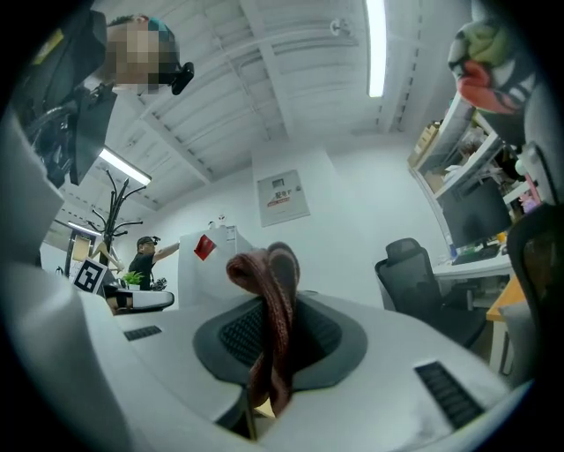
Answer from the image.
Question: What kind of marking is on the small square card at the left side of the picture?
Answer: It has a black and white blocky square pattern, like a printed visual marker.

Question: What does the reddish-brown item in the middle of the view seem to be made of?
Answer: It seems to be made of soft, textured fabric.

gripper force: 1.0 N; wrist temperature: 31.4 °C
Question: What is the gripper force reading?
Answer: The gripper force reads 1.0 N.

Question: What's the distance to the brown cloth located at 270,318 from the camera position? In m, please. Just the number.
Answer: 0.09

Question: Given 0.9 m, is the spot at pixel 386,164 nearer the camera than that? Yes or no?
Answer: No.

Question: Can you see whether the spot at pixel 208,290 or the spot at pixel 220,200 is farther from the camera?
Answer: spot at pixel 220,200

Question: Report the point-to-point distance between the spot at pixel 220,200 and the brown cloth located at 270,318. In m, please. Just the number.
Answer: 1.99

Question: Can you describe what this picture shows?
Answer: A fisheye view of a white-walled office shows a folded brown cloth in the gripper, with people on the left and a mesh-backed chair and shelves on the right.

